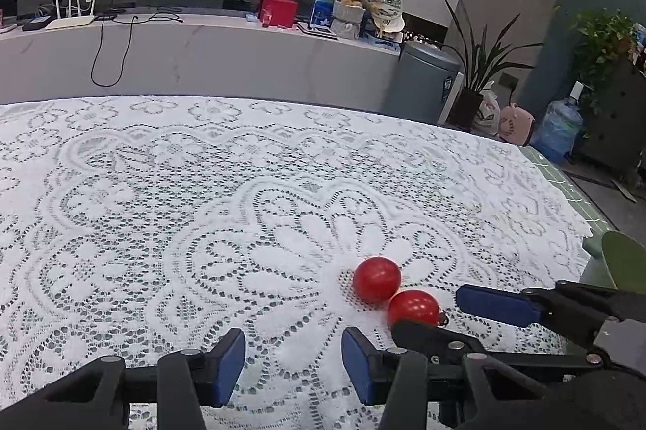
Does the red cherry tomato at (376, 278) have to move farther from or closer to the camera to get to the grey bin at (426, 71)?
(a) farther
(b) closer
Answer: a
From what you can see, is the red cherry tomato at (376, 278) too wide to fit between fingers opened to 20 mm?
(a) No
(b) Yes
Answer: b
For the grey bin at (426, 71) to reach the red cherry tomato at (376, 278), which vertical direction in the image does it need to move?
(a) up
(b) down
Answer: b
